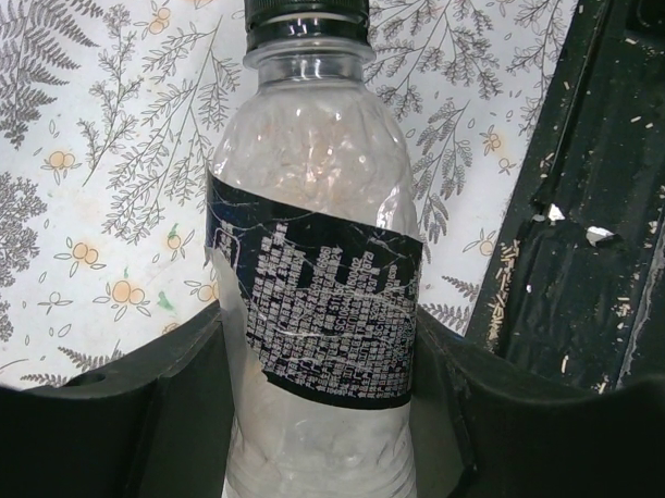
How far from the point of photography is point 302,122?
9.2 cm

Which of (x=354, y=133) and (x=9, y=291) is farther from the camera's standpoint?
(x=9, y=291)

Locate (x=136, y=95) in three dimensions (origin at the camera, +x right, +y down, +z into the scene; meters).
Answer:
(-0.123, -0.097, 0.265)

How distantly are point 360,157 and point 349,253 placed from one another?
0.021 metres

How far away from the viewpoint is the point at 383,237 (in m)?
0.092

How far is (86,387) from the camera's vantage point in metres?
0.065

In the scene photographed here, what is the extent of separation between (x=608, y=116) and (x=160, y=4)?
0.290 metres

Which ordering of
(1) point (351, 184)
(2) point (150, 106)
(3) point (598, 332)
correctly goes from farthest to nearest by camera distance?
(2) point (150, 106), (3) point (598, 332), (1) point (351, 184)

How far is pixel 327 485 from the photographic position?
96 millimetres

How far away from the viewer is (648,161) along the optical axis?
254 millimetres

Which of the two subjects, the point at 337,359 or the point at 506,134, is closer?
the point at 337,359

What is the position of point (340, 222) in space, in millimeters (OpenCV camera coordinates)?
(2, -5, 88)

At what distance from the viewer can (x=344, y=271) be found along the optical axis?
8.9cm

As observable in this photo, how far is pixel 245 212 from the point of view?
9.0cm

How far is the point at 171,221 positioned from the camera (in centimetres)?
25.5

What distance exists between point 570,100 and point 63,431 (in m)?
0.299

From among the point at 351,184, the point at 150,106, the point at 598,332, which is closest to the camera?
the point at 351,184

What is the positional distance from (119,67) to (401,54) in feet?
0.585

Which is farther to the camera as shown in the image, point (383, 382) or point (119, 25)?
point (119, 25)

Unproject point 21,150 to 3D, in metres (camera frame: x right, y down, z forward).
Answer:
(-0.197, -0.062, 0.263)

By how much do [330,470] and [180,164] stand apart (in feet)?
0.700

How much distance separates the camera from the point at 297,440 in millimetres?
95
